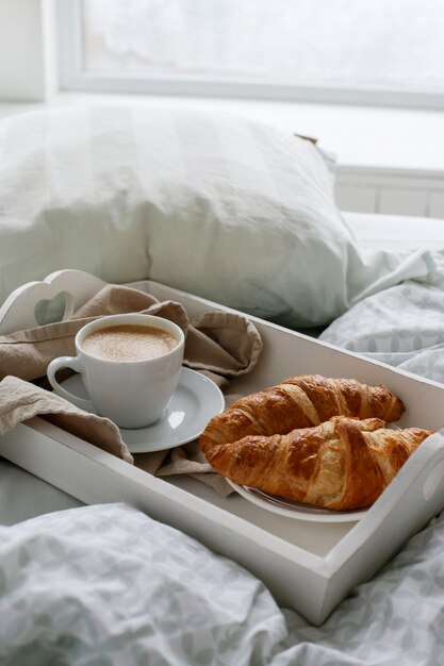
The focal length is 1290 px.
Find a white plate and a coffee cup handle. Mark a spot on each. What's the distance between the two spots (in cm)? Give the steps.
White plate: pixel (177, 415), depth: about 109.3 cm
Coffee cup handle: pixel (63, 390), depth: about 107.4 cm
Gap across the image: about 9.7 cm
Depth gap = 109.3 - 107.4 = 1.9 cm
Straight-line distance = sqrt(gap across the image^2 + depth gap^2) = sqrt(9.7^2 + 1.9^2) = 9.9 cm
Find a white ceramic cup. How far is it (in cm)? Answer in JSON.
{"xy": [124, 378], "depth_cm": 103.4}
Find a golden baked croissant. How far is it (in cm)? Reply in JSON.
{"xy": [322, 461], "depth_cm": 94.9}
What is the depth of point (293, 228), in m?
1.277
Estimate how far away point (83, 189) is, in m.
1.271
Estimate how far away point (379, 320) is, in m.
1.225
